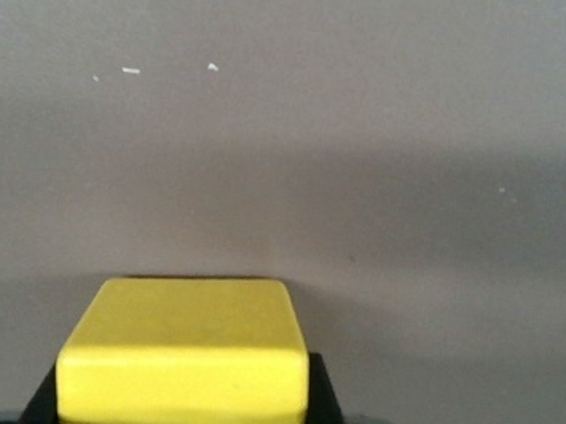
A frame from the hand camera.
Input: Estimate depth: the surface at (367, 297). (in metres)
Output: It's roughly 0.175 metres from the lens.
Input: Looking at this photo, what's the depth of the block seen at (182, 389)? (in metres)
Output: About 0.122 metres.
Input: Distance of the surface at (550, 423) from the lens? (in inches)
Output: 7.3 inches from the camera.
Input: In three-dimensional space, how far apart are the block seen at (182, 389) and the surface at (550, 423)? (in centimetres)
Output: Around 11.8 centimetres.
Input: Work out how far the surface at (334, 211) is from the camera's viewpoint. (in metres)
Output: Roughly 0.169 metres.
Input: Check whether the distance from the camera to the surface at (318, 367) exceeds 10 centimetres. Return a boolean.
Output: True
